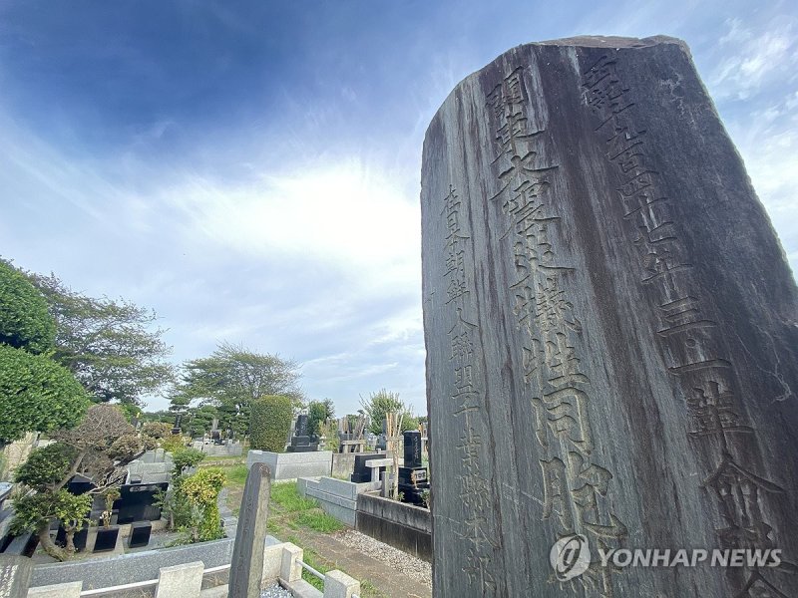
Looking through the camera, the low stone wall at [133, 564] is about 4.11 meters away.
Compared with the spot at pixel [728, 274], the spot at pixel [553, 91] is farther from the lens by 0.47 meters.
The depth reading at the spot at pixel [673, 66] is 1.83 meters.
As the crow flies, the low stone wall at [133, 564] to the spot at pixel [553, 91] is 5.20 meters.
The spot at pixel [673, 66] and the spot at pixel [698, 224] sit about 0.72 meters from each other.
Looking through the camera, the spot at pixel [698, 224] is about 1.66 meters away.
